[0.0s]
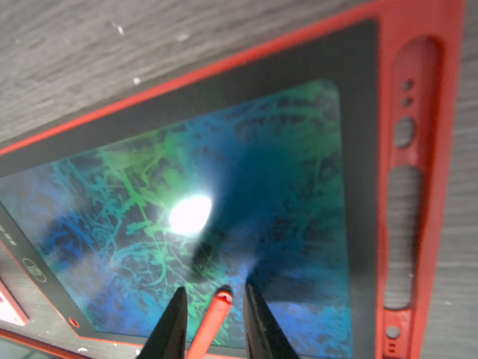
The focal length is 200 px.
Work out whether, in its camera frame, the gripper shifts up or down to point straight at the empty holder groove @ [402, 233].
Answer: Up
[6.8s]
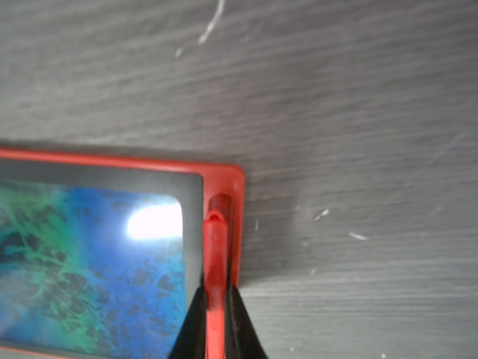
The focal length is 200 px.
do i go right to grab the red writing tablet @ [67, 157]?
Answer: Nope
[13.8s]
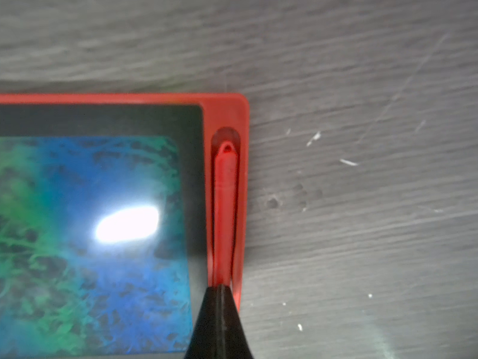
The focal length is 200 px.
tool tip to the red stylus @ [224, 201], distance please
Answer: 4.8 cm
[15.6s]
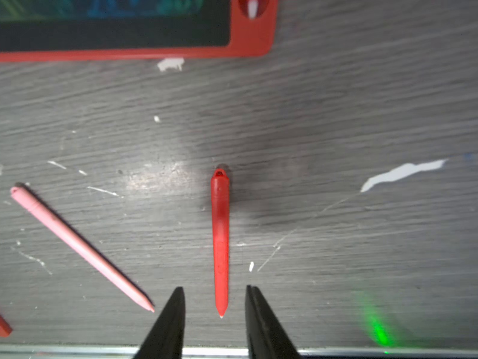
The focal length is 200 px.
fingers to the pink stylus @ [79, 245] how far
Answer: 10.1 cm
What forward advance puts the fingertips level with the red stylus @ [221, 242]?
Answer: 2.5 cm
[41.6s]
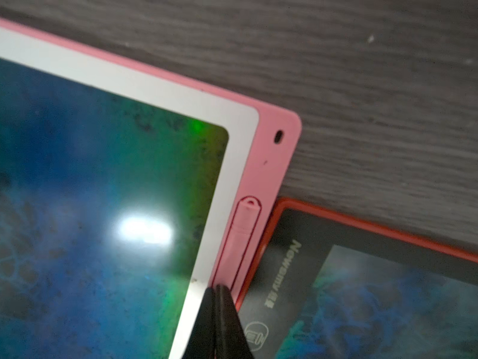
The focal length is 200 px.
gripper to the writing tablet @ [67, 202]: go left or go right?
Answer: Left
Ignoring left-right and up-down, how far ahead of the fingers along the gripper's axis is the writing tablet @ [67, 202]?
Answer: 0.7 cm
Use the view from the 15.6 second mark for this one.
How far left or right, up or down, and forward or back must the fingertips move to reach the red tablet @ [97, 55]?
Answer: Left by 4.9 cm, up by 9.3 cm and forward by 2.6 cm
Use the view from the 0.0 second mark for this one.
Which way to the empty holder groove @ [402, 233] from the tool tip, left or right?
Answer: Right
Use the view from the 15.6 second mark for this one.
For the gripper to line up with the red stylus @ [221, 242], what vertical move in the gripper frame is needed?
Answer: Up by 0.7 cm
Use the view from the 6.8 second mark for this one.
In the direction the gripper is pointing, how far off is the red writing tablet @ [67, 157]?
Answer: 1.0 cm
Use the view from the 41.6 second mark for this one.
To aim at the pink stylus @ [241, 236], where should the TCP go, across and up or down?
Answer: Right by 0.7 cm and up by 3.2 cm
